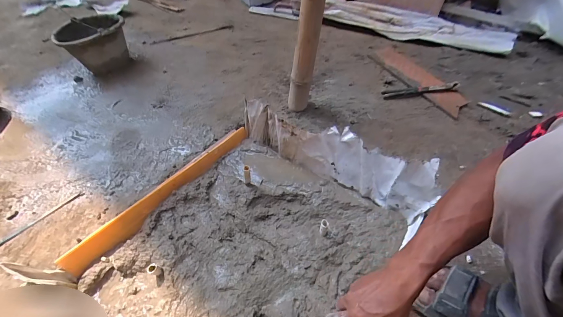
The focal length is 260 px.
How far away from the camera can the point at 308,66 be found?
723 mm

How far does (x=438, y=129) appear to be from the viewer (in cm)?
77.5

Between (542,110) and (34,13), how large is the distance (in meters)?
2.47

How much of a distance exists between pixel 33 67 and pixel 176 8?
0.73 m

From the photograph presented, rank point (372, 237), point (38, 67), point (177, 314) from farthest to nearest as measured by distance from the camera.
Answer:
point (38, 67) > point (372, 237) > point (177, 314)

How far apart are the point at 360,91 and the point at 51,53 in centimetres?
135.0

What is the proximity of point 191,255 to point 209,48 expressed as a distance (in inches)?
36.28

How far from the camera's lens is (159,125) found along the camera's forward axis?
827 mm

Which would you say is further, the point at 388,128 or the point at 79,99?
the point at 79,99

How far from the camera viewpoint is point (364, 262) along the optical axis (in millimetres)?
534

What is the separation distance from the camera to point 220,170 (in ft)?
2.44

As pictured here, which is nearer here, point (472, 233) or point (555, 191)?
point (555, 191)

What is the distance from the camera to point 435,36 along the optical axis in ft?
3.56

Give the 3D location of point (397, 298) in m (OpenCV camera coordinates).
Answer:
(0.156, 0.188, 0.344)

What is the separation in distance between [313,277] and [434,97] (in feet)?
2.37

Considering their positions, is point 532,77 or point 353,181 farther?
point 532,77

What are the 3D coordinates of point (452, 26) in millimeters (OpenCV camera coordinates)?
(731, -566, 1097)

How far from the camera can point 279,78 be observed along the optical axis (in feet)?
3.20

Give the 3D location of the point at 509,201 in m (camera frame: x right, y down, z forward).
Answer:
(0.203, 0.039, 0.228)

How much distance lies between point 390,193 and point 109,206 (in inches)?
26.76

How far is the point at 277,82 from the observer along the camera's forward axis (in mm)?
963

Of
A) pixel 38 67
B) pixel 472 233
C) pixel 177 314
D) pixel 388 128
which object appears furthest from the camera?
pixel 38 67

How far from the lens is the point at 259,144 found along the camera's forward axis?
0.79 metres
